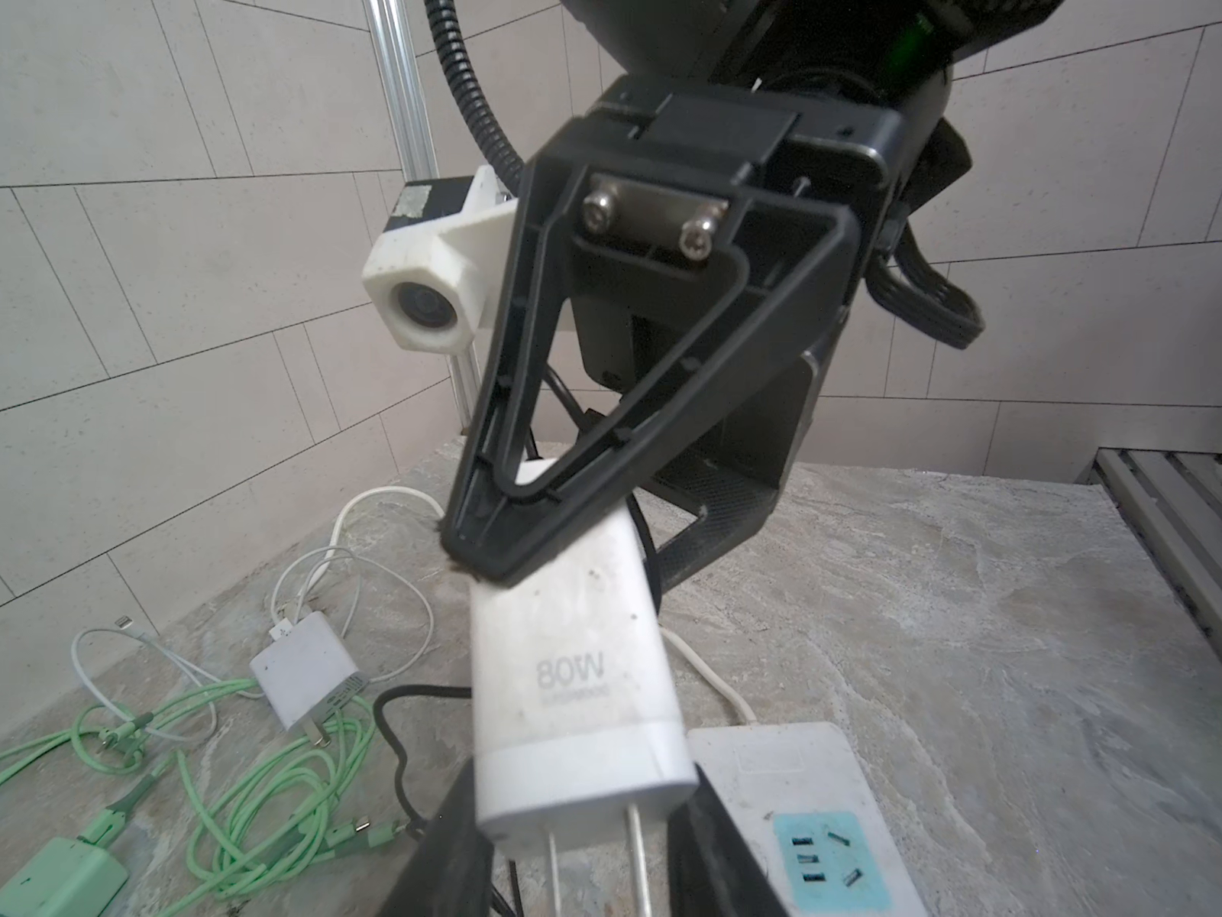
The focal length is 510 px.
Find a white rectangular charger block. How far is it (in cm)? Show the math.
Position in the image: (579, 720)
Opposite edges: (474, 709), (667, 661)
Span in pixels = √((667 − 474)² + (709 − 661)²) = 199 px
Physical span ≈ 3.1 cm
Depth = focal length × physical span / span in pixels = 510 × 3.1 / 199 = 7.9 cm
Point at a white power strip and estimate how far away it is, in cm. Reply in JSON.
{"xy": [788, 778], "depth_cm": 23.4}
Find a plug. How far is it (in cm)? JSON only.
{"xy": [309, 676], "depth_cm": 32.2}
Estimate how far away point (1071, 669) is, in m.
0.295
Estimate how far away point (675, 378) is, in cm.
9.2
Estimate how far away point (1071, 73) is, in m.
0.397
